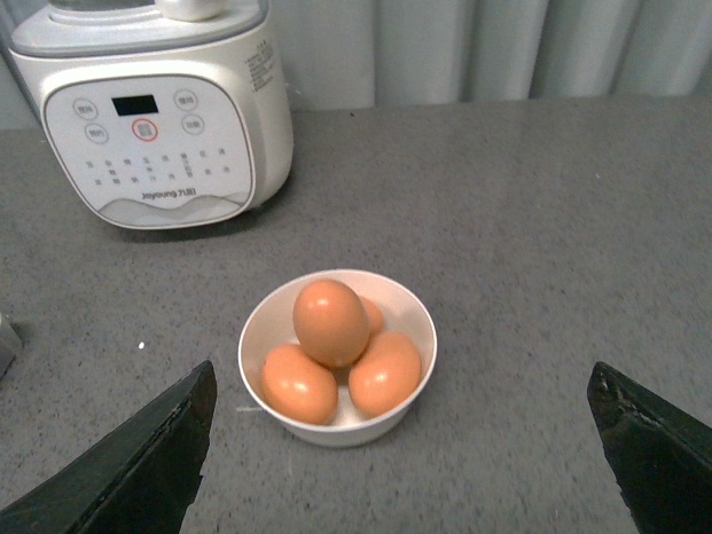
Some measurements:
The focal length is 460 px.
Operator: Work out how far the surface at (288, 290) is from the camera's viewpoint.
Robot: Close to 30.8 centimeters.
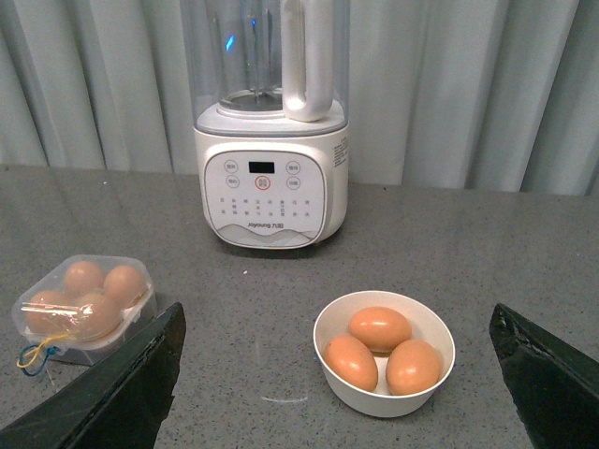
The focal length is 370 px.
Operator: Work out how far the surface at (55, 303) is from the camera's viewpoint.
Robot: Close to 34.5 centimeters.
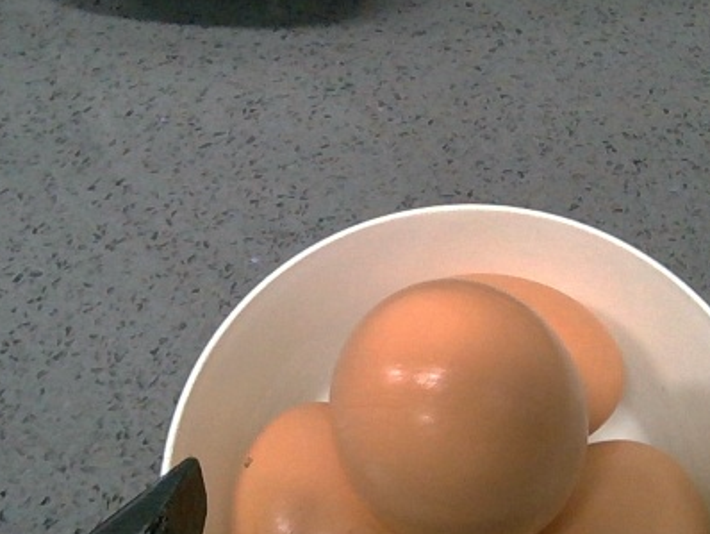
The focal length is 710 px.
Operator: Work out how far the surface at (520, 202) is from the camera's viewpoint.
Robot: Close to 21.8 centimeters.
